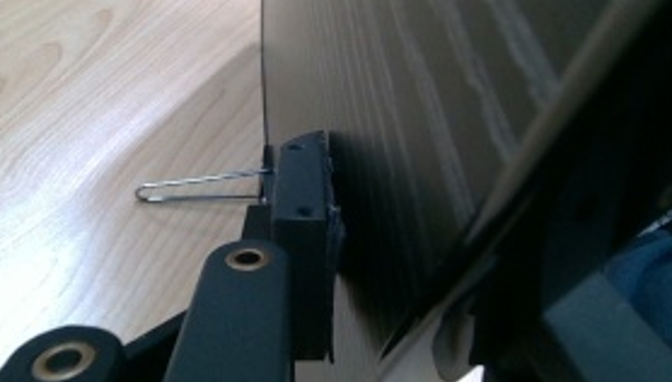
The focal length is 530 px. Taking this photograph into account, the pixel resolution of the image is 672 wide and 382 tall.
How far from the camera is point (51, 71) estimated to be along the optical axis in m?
0.294

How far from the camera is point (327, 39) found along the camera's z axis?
14.3cm

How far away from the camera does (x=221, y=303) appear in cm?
6.7

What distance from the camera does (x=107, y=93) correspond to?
0.303m

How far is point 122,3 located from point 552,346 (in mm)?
363

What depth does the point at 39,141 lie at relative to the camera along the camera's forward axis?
26.8cm

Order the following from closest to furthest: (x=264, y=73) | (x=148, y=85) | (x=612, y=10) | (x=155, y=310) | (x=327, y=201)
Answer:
(x=612, y=10)
(x=327, y=201)
(x=155, y=310)
(x=148, y=85)
(x=264, y=73)

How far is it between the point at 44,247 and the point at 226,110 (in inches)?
5.56

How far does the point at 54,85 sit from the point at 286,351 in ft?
0.940

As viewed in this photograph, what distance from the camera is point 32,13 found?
0.310m

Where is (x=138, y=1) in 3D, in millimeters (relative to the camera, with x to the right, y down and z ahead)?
(-138, -133, 356)

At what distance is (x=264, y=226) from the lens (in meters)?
0.096

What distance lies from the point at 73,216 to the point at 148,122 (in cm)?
7.6

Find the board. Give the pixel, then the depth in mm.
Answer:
(429, 64), 65 mm

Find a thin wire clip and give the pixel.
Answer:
(199, 192)

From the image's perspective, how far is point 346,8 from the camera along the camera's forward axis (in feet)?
0.357

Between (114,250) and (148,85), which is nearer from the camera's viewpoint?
(114,250)

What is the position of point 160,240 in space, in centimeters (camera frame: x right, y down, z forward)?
(-9.1, 2.6, 26.9)

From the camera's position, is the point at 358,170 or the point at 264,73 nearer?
the point at 358,170
